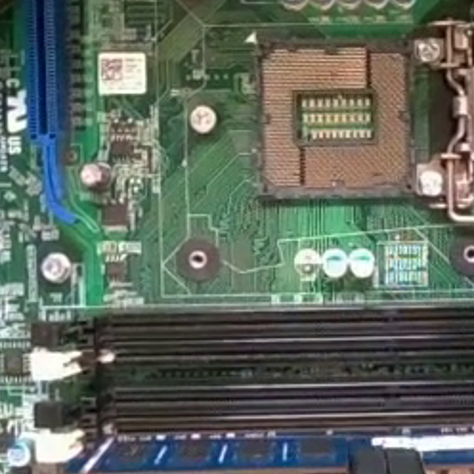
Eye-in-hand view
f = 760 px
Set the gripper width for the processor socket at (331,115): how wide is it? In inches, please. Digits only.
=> 1.5
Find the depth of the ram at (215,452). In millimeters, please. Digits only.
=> 191
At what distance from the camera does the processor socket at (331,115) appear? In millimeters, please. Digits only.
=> 204
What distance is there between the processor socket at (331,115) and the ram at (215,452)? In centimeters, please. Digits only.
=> 9.3
